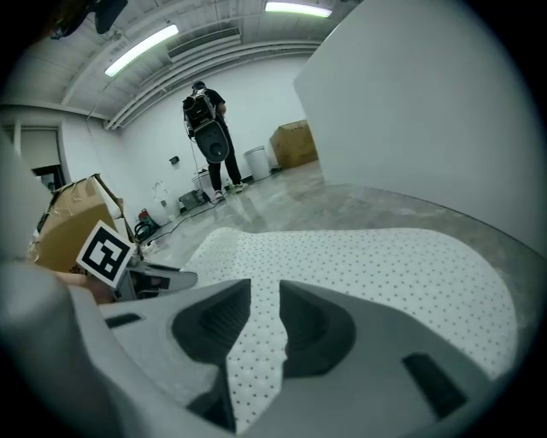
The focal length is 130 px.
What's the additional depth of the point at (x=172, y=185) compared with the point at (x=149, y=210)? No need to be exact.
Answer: 56 cm
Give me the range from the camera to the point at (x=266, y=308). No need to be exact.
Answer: 18 cm
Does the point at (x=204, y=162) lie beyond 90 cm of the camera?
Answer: Yes
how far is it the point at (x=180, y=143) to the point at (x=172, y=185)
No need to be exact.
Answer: 86 cm
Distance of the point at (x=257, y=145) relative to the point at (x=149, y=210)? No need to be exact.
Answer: 227 cm
